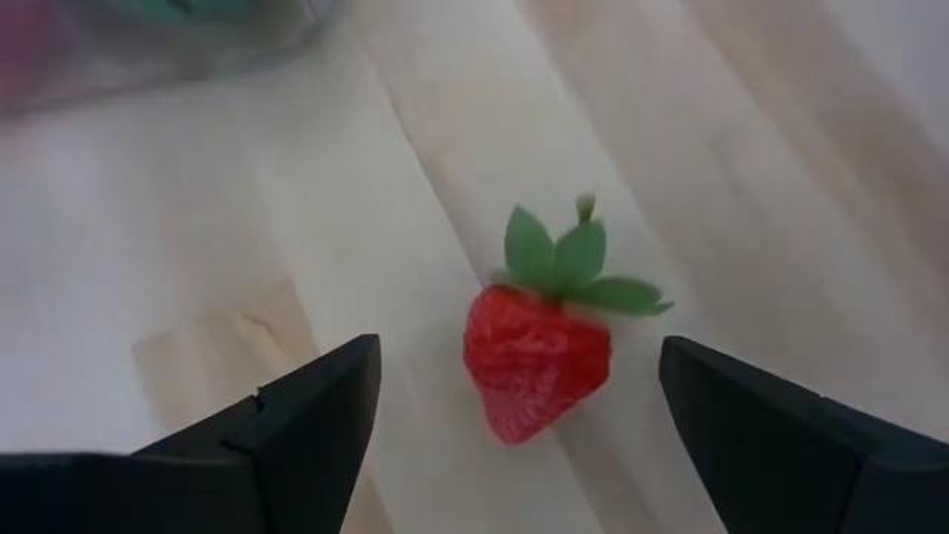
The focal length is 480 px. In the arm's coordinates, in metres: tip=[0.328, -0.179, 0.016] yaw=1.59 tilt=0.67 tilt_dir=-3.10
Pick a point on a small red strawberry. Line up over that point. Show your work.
Small red strawberry: at (537, 353)
Spot straight below the gripper: (523, 355)
Offset right in the picture ~ 0.002 m
Offset up in the picture ~ -0.002 m
Picture right, in the arm's axes = (cos(yaw), sin(yaw)) = (cos(1.59), sin(1.59)) = (-0.019, 1.000)
Picture up, in the arm's axes = (-sin(yaw), cos(yaw)) = (-1.000, -0.019)
Move = offset right * picture right + offset up * picture up = 0.002 * (-0.019, 1.000) + (-0.002) * (-1.000, -0.019) = (0.002, 0.002) m
Target = tip + move = (0.328, -0.179) + (0.002, 0.002) = (0.330, -0.177) m
Length of the move = sqrt(0.002**2 + 0.002**2) = 0.003 m
Lined up before the move (within 0.02 m)? 0.003 < 0.02, so yes
